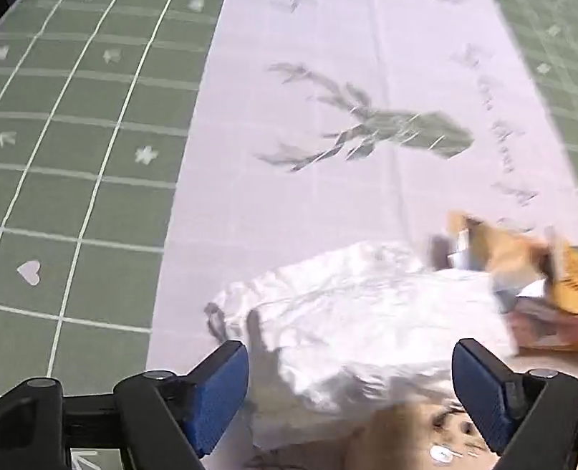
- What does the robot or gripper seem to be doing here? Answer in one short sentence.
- It seems to be reaching toward some items on a cloth-covered surface, perhaps to pick one up.
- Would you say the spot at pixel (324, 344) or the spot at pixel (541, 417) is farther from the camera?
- The spot at pixel (324, 344)
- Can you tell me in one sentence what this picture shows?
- Two dark gripper fingers are near a crumpled white item and some orange-brown items on a cloth with green grid-patterned areas and a pale band with a plant-like print.
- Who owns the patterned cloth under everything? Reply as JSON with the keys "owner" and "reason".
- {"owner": null, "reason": "The photo doesn't show who the cloth belongs to."}
